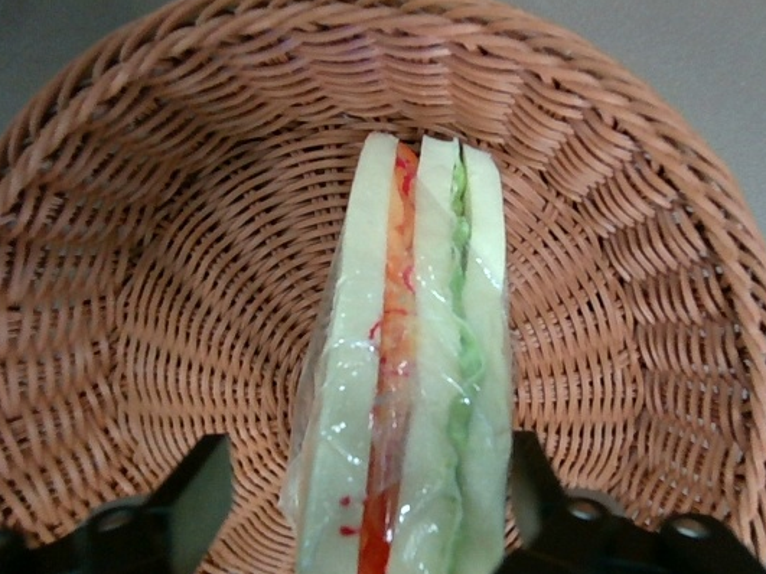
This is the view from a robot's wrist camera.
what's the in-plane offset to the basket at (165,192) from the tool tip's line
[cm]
Left by 9.3 centimeters, up by 7.6 centimeters
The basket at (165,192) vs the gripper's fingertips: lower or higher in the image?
Higher
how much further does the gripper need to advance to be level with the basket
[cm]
Around 6.3 centimeters
